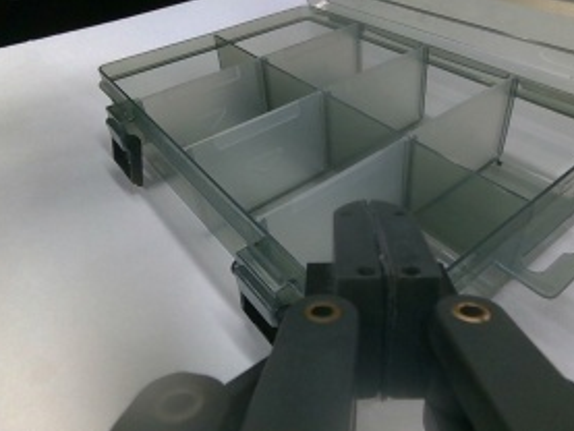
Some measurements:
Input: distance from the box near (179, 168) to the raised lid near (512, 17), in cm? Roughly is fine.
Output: 14
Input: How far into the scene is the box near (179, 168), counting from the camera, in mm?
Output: 166
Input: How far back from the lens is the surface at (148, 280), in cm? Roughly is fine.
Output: 17
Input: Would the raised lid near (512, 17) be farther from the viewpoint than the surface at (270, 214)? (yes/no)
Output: yes
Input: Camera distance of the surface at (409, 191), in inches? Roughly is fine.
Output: 6
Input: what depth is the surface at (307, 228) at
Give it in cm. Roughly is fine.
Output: 14
